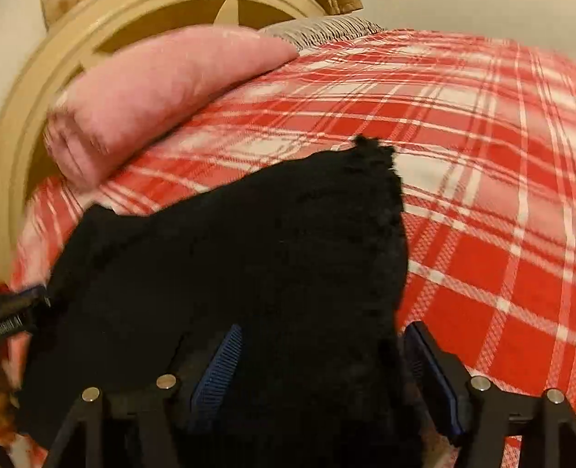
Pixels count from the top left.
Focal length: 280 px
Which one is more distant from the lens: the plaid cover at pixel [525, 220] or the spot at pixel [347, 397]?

plaid cover at pixel [525, 220]

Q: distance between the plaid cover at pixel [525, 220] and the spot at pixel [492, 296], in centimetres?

6.4

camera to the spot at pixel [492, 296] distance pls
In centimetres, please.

10.2

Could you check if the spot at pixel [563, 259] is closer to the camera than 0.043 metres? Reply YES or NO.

NO.

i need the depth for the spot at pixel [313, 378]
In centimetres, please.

9.5

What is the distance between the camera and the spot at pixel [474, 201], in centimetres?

14.4

